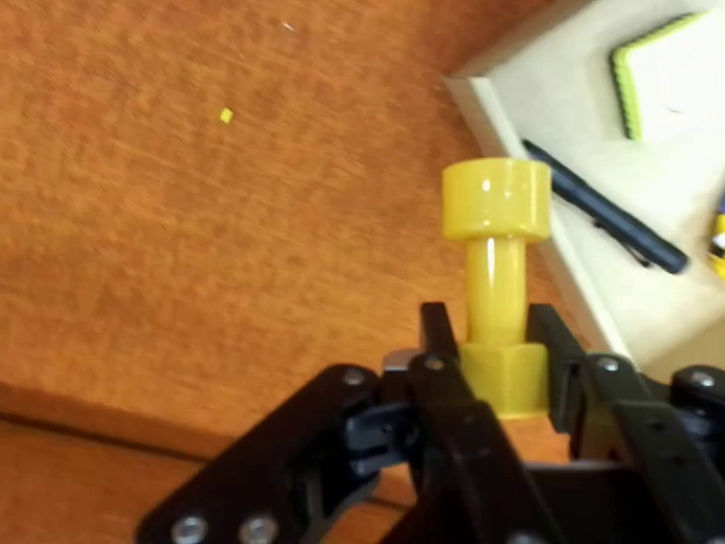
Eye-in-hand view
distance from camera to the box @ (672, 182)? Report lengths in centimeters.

approx. 31.3 centimeters

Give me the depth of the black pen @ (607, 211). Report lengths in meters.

approx. 0.301 meters

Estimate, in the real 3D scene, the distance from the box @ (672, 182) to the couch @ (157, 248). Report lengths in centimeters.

approx. 29.6 centimeters

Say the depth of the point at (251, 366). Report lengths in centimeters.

approx. 34.7 centimeters

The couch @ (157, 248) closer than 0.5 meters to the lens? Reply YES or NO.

YES

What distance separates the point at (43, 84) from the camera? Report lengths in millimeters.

approx. 280 millimeters

